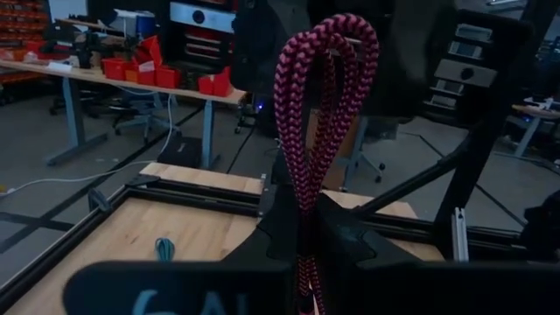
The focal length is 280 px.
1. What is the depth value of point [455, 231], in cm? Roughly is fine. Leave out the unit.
60
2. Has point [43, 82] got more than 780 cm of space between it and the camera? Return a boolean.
false
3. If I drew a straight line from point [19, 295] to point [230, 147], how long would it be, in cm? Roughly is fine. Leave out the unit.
271
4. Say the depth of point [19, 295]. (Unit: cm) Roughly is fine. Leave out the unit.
40
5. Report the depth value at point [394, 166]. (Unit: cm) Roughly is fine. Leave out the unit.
326
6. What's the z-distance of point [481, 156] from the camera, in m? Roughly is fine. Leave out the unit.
0.56
